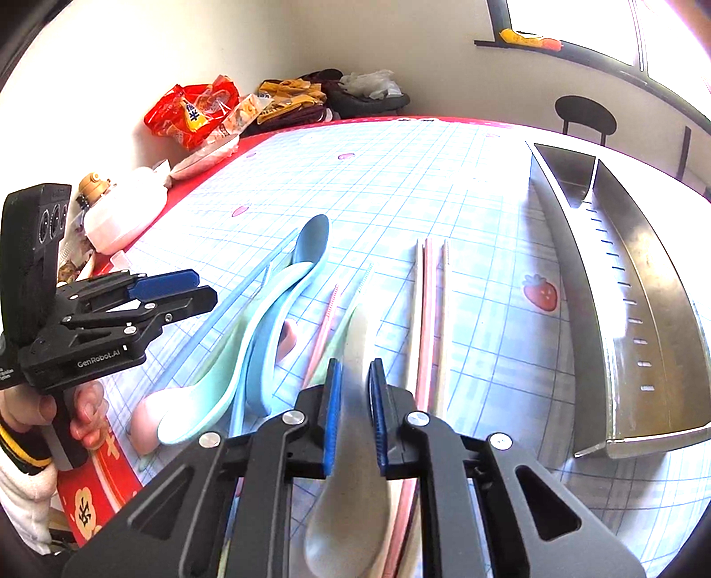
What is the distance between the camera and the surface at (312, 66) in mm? 946 mm
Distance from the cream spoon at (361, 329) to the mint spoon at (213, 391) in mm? 87 mm
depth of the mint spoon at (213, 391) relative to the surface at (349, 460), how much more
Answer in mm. 34 mm
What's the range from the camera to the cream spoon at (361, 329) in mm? 131 mm
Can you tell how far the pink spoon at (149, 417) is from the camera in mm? 118 mm
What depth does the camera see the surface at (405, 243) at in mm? 198 mm
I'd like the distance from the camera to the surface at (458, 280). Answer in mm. 164 mm
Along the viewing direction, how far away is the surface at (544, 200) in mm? 182 mm
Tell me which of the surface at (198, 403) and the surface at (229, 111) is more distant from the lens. the surface at (229, 111)
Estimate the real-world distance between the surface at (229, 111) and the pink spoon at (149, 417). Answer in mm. 801 mm
